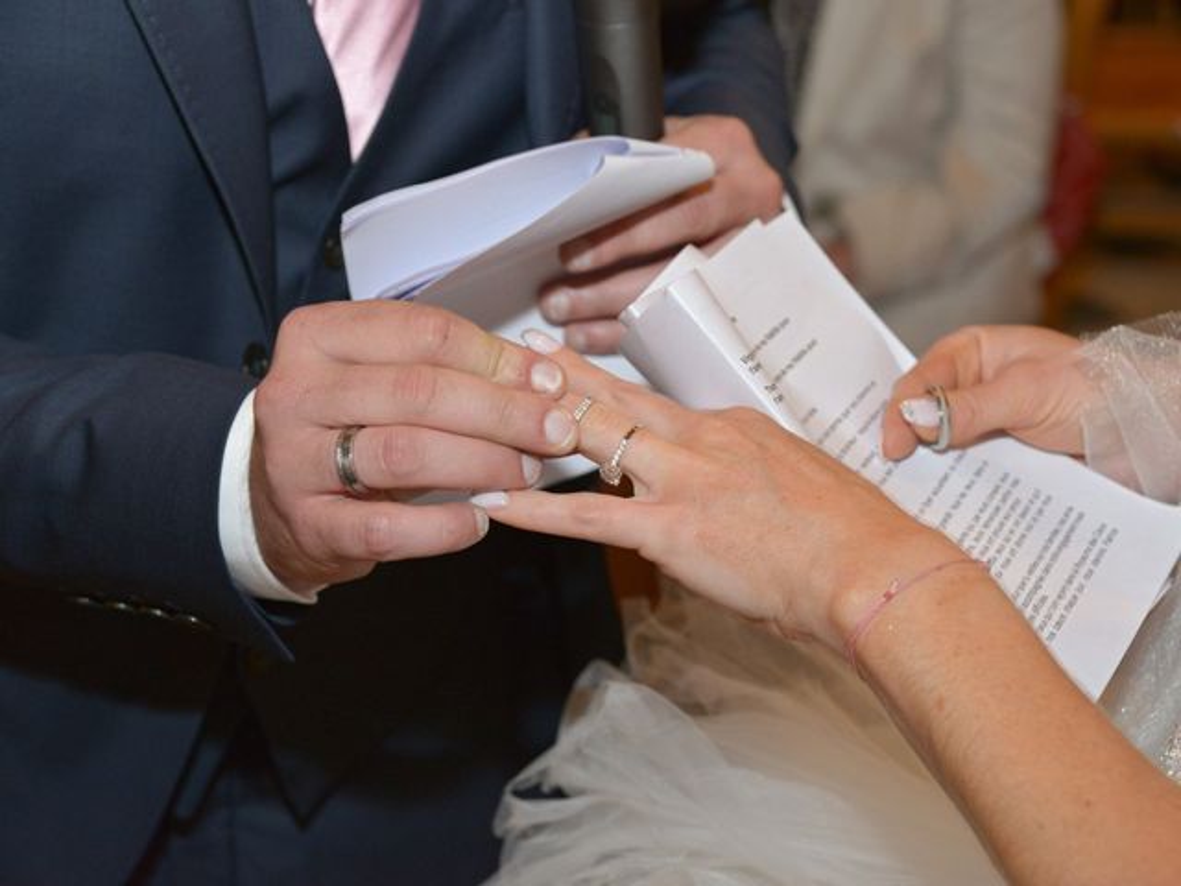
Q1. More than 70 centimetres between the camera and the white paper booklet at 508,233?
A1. yes

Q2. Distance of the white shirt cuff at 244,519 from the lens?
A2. Maybe 85.7 centimetres.

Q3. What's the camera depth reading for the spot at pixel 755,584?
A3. 81.3 centimetres from the camera.

